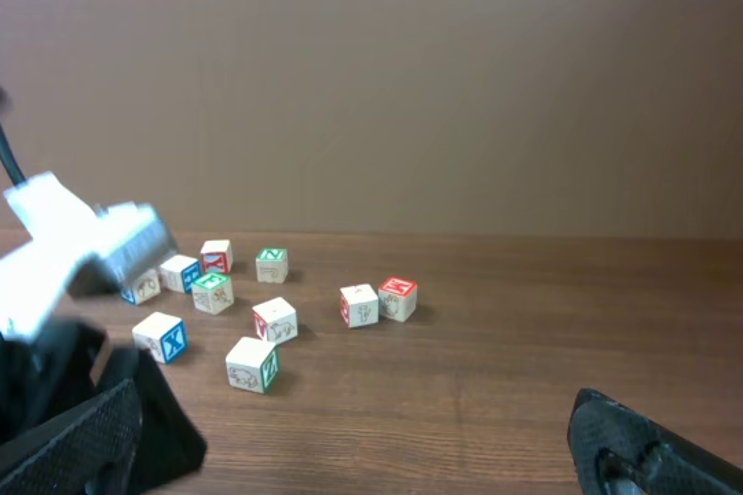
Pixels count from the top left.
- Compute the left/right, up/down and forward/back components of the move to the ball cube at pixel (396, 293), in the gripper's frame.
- 3.9 centimetres to the right / 15.1 centimetres down / 30.4 centimetres forward
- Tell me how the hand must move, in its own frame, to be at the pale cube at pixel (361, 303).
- 0.4 centimetres to the right / 15.3 centimetres down / 29.0 centimetres forward
